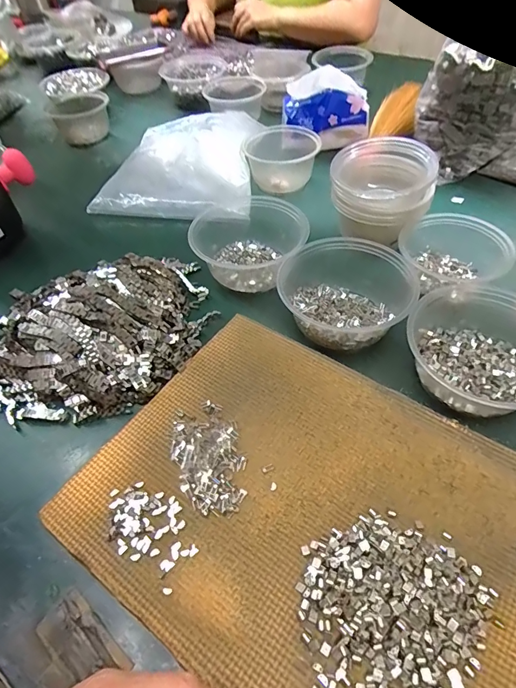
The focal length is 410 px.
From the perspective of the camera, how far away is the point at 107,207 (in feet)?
1.959

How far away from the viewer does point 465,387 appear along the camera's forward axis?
37.0cm

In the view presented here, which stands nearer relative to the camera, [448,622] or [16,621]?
[448,622]

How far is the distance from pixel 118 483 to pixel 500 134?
2.144 feet

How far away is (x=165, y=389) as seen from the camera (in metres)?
0.399

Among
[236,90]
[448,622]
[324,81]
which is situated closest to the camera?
[448,622]

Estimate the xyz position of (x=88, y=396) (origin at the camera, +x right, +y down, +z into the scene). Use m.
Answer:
(-0.158, 0.049, 0.382)

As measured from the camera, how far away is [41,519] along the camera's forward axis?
32.3 centimetres

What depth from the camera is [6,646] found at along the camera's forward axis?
0.277 metres

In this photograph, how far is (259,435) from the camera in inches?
14.22

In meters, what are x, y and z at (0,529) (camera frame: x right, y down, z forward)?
(-0.204, 0.148, 0.326)

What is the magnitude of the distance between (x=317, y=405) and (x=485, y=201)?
0.429 metres

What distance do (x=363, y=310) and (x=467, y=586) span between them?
261mm

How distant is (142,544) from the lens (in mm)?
304

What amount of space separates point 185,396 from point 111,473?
0.093 metres

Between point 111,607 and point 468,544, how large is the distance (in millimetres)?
259

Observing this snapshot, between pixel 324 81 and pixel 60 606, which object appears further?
pixel 324 81

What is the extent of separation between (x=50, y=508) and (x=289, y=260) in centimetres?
31.2

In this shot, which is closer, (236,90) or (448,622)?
(448,622)

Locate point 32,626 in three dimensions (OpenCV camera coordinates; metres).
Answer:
(-0.155, 0.195, 0.283)

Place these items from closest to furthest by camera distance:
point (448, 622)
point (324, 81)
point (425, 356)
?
point (448, 622), point (425, 356), point (324, 81)

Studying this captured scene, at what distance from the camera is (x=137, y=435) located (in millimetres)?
367

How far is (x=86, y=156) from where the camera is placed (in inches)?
26.76
